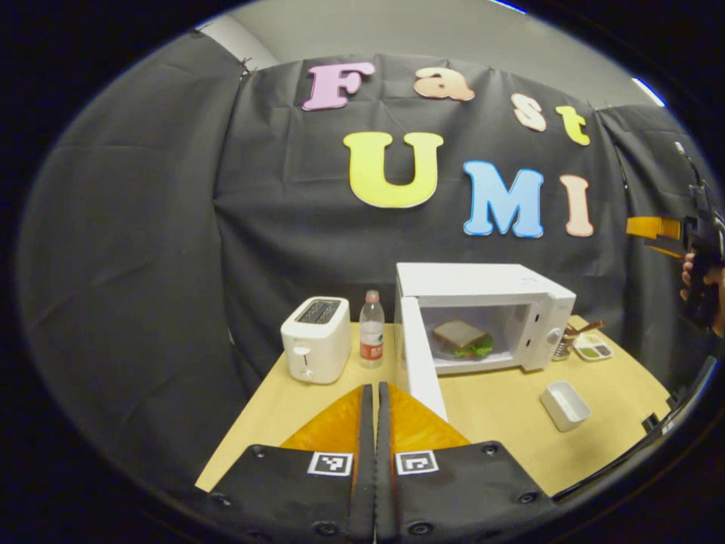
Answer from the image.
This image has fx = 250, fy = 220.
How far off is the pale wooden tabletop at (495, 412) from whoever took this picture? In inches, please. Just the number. 16.0
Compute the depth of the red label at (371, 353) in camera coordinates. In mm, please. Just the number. 611
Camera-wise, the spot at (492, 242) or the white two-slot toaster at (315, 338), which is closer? white two-slot toaster at (315, 338)
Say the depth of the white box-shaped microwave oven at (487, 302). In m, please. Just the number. 0.470
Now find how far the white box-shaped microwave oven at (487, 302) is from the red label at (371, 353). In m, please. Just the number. 0.332
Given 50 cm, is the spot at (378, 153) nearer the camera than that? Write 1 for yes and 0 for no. 0
